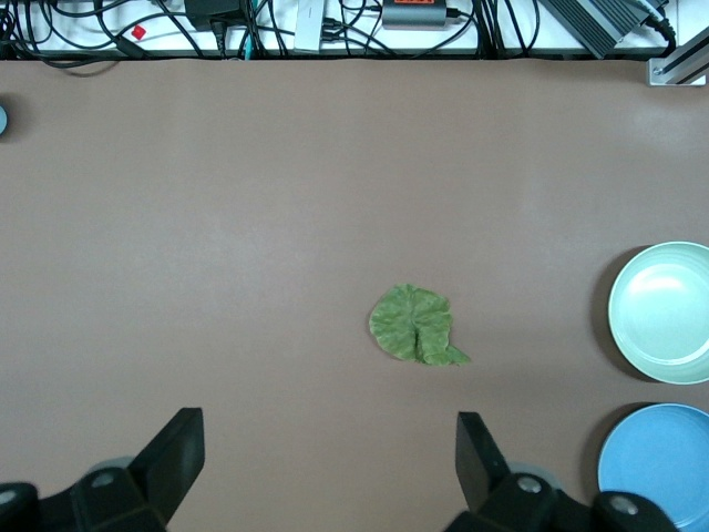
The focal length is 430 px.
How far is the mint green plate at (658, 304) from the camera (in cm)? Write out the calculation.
Real size ≈ 18.7 cm
Edges: (658, 245), (658, 379)
Apparent size = 379 - 245 = 134 px
Depth = focal length · real size / apparent size = 430 · 18.7 / 134 = 60.0 cm
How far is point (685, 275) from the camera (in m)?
0.611
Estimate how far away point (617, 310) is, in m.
0.605
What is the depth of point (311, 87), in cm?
64.1
